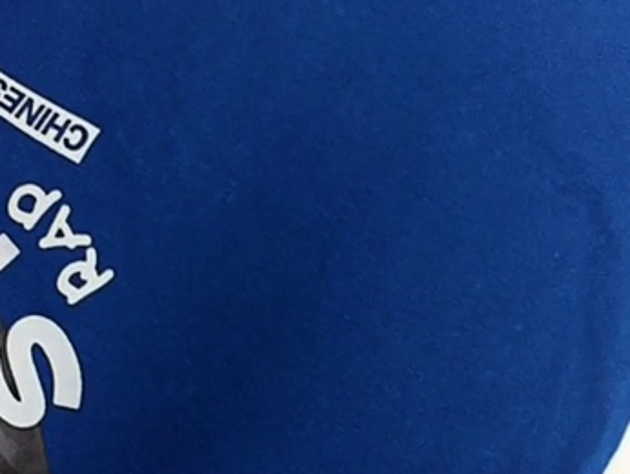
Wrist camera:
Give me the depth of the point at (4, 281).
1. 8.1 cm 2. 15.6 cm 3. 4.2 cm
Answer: 2
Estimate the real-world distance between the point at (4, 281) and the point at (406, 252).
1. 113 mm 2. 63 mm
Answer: 1
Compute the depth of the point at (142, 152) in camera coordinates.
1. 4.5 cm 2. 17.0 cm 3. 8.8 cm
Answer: 2
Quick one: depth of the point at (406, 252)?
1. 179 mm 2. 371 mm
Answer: 1
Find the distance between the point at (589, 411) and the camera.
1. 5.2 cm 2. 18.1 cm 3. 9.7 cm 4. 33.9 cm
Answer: 2
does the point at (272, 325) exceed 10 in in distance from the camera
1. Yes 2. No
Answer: 2
